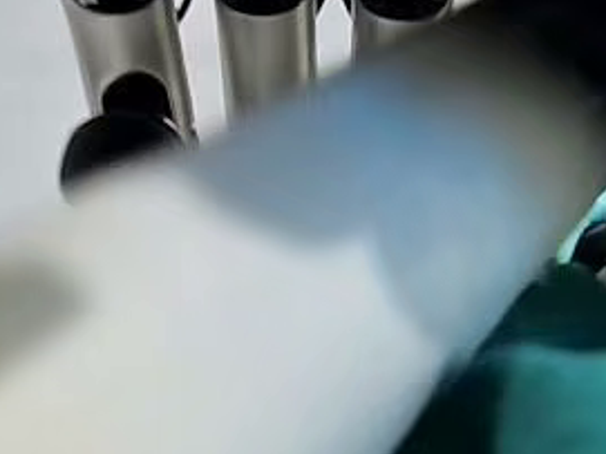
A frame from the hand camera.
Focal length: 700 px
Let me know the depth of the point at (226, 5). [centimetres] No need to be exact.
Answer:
12 cm.
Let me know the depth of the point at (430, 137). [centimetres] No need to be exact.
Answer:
8 cm.
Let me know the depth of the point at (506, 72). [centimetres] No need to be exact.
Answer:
8 cm.
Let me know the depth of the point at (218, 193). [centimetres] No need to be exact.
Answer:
7 cm.
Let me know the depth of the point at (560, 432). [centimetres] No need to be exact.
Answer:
7 cm.
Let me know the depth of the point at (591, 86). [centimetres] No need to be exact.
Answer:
8 cm.
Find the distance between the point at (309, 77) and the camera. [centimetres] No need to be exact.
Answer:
13 cm.
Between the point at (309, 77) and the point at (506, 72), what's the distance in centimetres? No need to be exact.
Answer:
6 cm.
